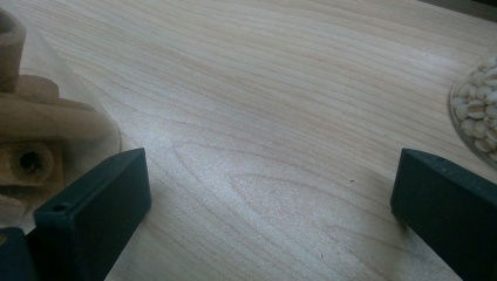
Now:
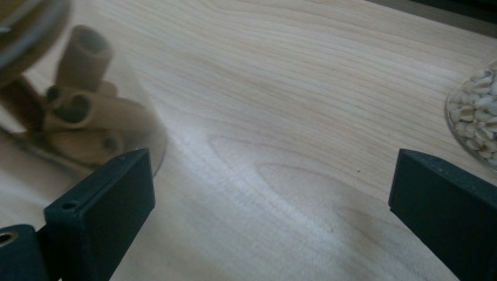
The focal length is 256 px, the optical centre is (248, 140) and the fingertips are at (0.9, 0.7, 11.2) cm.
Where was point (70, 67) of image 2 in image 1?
out of view
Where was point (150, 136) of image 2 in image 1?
[100, 144]
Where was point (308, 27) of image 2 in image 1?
[291, 12]
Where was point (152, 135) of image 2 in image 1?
[103, 143]
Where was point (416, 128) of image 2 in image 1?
[417, 127]
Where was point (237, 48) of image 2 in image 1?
[209, 37]
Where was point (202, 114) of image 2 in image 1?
[166, 115]
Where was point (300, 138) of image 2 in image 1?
[283, 142]
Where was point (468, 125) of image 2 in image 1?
[477, 123]
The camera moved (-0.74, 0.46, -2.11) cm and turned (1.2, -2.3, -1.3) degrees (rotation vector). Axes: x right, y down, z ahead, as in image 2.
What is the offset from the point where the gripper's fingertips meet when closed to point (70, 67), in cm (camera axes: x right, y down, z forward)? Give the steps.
Match in image 1: out of view, so can't triangulate
Estimated depth ~ 8.0 cm
Right of the camera = (x - centre x) * depth / focal length = (70 - 248) * 8.0 / 256 = -5.6 cm
Down from the camera = (y - centre y) * depth / focal length = (67 - 140) * 8.0 / 256 = -2.3 cm
From the fingertips = (right, down, depth) - fingertips = (-5.6, -2.3, 8.0) - (0.9, 0.7, 11.2) = (-6.5, -3.0, -3.2) cm
Would closing now pinch that exact spot? no
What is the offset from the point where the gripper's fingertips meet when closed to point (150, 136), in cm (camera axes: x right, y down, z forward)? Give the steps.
Match in image 1: (100, 144)
Lens distortion: small
With the camera's turn undone = (100, 144) rotated by (-1.2, 2.3, 1.3) degrees = (113, 146)
Parallax in x = 113 - 150 = -37 px
Pixels from centre = 113 - 248 = -135 px
Depth = (focal length * move right - pixels from centre * move ahead) / parallax = (256 * (-0.74) - (-135) * (-2.11)) / (-37) = (-189.44 - 284.85) / (-37) = -474.29 / (-37) = 12.8 cm
Right of the camera = (x - centre x) * depth / focal length = (150 - 248) * 12.8 / 256 = -4.9 cm
Down from the camera = (y - centre y) * depth / focal length = (136 - 140) * 12.8 / 256 = -0.2 cm
From the fingertips = (right, down, depth) - fingertips = (-4.9, -0.2, 12.8) - (0.9, 0.7, 11.2) = (-5.8, -0.9, 1.6) cm
Would closing now pinch that exact spot? no
